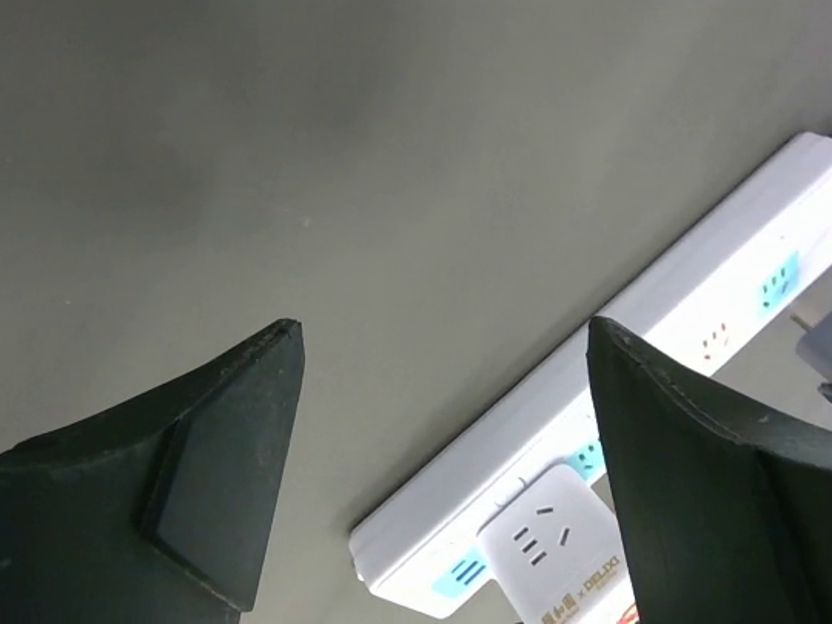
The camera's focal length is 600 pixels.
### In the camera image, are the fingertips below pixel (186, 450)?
No

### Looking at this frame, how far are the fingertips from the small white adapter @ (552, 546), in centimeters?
14.8cm

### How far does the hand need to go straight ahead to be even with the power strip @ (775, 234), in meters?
0.105m

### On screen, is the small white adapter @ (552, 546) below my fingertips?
Yes

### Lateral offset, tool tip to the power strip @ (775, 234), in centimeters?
Right by 15.4cm

